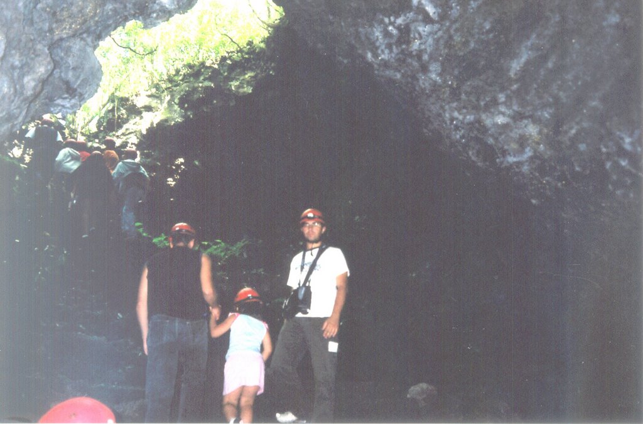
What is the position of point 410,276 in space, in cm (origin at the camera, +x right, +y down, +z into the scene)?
(89, 64, 588)

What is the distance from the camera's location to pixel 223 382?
4973 mm

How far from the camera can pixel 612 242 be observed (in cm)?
427

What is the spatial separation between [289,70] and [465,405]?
390 cm

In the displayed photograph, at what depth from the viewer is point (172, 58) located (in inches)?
264

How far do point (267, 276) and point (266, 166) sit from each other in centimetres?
123

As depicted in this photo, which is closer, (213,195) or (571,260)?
(571,260)

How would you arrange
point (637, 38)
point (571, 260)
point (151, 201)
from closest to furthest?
point (637, 38), point (571, 260), point (151, 201)

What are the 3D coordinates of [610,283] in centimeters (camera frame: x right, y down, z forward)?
(221, 55, 448)

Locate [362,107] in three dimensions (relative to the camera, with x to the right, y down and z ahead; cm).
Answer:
(43, -111, 617)

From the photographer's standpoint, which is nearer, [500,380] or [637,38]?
[637,38]

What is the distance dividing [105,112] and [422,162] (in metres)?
3.52

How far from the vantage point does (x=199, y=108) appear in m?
6.47

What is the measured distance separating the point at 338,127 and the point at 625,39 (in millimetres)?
3066

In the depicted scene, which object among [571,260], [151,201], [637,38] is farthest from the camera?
[151,201]

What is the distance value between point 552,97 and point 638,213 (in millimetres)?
985

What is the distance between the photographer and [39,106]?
4.52m

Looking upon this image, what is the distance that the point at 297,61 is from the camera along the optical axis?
254 inches

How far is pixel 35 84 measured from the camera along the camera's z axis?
4207mm

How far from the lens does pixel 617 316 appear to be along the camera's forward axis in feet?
14.9

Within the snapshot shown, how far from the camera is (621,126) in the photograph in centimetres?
385

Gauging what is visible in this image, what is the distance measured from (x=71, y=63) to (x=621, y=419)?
4.95 m

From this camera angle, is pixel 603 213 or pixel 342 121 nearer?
pixel 603 213
